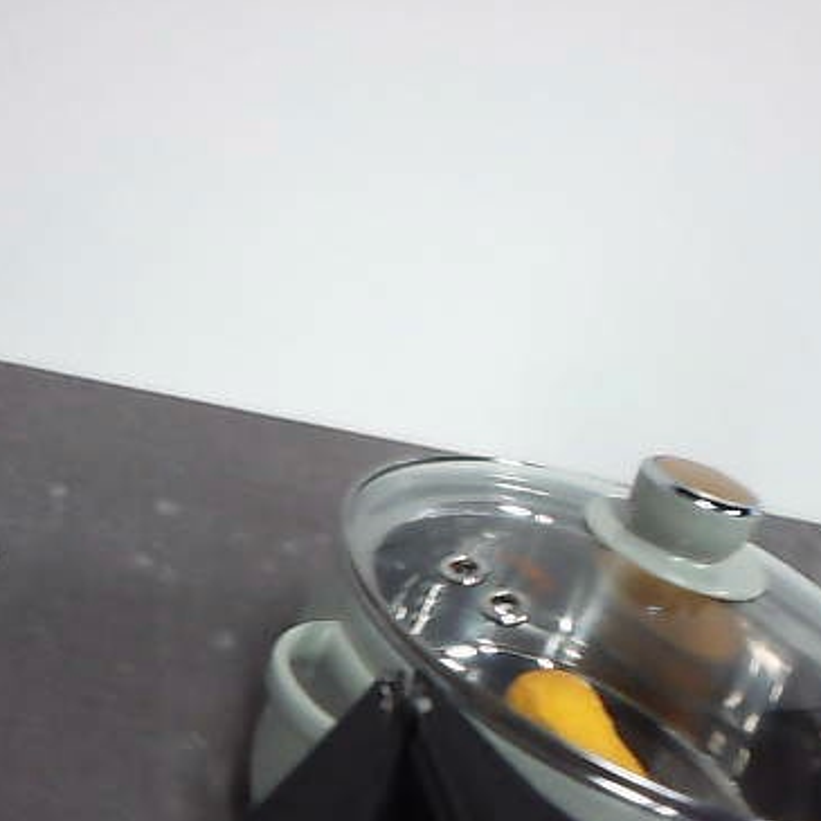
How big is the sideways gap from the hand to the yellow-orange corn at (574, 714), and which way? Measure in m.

That's 0.066 meters right.

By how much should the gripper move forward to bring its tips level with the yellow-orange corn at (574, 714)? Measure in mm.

Close to 226 millimeters.

